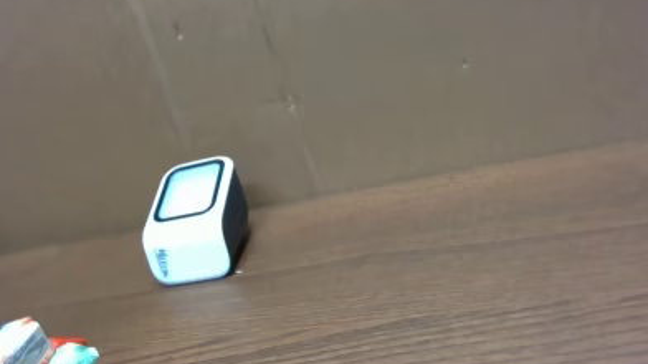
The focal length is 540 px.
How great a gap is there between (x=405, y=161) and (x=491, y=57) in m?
0.14

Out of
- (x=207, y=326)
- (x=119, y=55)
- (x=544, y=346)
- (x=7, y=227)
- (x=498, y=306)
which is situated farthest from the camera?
(x=7, y=227)

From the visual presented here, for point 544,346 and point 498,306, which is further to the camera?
point 498,306

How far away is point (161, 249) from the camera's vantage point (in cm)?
52.4

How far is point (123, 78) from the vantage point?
0.64m

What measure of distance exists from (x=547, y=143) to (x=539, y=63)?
86 millimetres

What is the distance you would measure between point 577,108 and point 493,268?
235 mm

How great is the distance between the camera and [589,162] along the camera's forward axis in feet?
1.82

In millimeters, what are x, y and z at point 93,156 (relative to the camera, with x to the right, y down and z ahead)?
(-304, -34, 693)

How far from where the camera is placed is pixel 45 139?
696 mm

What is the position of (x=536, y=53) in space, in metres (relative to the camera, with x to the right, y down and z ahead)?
(0.212, -0.128, 0.556)

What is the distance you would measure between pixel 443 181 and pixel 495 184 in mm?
58

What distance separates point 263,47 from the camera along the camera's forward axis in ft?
1.96

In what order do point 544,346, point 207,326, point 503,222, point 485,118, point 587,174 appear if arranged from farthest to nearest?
point 485,118, point 587,174, point 503,222, point 207,326, point 544,346

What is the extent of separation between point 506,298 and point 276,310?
0.613 feet

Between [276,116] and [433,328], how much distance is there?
1.085 ft

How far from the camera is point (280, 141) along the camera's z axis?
639 mm

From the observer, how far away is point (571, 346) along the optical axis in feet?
1.11

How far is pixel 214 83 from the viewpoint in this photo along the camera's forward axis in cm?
62.4

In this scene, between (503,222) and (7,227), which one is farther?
(7,227)

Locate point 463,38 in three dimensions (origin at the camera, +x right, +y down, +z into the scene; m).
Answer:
(0.141, -0.144, 0.560)

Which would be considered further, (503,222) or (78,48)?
(78,48)

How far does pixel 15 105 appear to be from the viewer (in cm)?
68.2
